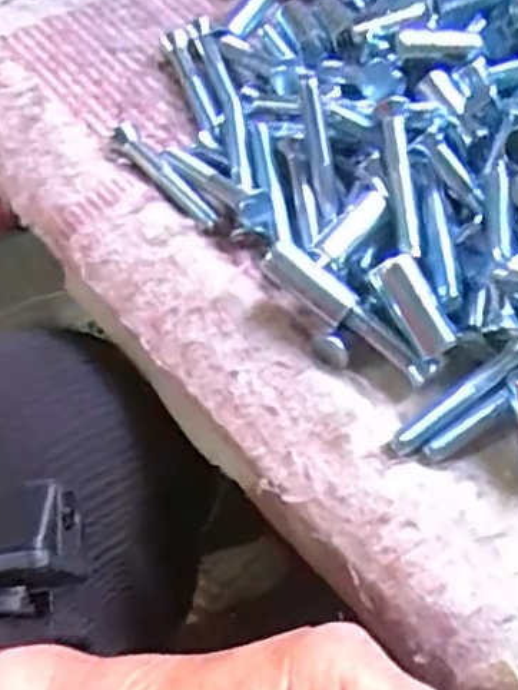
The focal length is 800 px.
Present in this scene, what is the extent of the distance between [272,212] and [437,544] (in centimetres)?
12.9

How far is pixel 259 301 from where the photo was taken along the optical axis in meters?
0.284

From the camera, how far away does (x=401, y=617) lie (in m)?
0.237

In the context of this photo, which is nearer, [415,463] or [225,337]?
[415,463]

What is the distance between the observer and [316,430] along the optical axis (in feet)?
0.858

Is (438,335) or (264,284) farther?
(264,284)

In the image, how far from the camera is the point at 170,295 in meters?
0.288

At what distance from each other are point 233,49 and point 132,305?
119mm

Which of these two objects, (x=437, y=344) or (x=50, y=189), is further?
(x=50, y=189)

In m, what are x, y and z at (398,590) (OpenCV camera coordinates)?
(0.042, 0.074, 0.238)

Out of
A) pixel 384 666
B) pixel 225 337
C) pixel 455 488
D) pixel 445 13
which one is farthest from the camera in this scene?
pixel 445 13

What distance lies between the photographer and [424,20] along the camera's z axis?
29.5 cm

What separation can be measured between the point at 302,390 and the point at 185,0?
0.197 m

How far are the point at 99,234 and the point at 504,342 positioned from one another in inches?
5.89

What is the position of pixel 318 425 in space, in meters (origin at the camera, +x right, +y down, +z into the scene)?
(0.020, 0.027, 0.262)

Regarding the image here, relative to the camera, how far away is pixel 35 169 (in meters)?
0.317

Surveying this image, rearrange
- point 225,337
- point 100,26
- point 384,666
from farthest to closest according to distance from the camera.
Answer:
1. point 100,26
2. point 225,337
3. point 384,666

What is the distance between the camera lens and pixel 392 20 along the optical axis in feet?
0.999

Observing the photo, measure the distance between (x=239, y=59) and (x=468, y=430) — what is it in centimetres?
18.1

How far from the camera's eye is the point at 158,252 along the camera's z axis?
293 millimetres

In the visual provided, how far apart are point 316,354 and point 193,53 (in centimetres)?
15.3

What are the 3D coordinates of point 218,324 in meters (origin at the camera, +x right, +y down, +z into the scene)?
(-0.014, -0.007, 0.280)

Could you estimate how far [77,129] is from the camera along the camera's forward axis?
323mm
